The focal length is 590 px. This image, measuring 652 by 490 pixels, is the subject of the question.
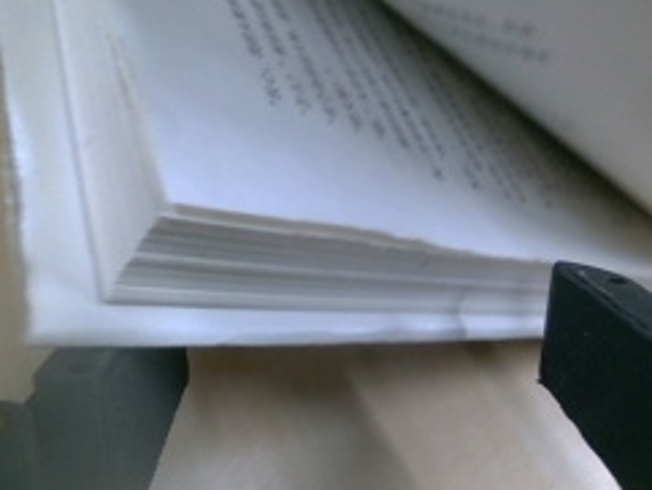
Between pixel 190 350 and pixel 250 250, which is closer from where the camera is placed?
pixel 250 250

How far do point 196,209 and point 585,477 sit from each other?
128 millimetres

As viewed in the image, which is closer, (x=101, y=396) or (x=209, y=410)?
(x=101, y=396)

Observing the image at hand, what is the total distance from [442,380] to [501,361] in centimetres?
2.2

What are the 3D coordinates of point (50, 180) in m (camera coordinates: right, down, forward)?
(-0.035, -0.008, 0.073)

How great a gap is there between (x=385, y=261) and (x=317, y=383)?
0.049 meters

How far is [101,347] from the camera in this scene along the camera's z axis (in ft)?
0.229

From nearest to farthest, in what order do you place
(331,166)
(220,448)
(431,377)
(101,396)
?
(101,396) < (331,166) < (220,448) < (431,377)

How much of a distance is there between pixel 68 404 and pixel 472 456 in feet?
0.329

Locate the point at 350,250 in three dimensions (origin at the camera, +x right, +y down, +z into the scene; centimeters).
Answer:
(0.4, 0.1, 9.9)

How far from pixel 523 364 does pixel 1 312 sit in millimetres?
127

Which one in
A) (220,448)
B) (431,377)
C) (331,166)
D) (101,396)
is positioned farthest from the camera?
(431,377)

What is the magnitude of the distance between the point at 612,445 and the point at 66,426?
7.2 centimetres

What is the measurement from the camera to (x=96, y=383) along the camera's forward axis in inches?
2.53

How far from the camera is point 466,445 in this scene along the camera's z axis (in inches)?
5.38

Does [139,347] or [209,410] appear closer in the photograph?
[139,347]

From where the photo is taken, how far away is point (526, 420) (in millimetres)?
148

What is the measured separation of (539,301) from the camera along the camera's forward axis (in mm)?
130

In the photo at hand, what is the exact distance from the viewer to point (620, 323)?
3.18 inches

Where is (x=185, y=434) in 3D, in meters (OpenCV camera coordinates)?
(-0.027, 0.037, 0.112)

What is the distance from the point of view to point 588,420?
8.8cm

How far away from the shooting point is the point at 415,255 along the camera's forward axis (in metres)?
0.093

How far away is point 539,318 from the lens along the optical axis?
0.449 ft
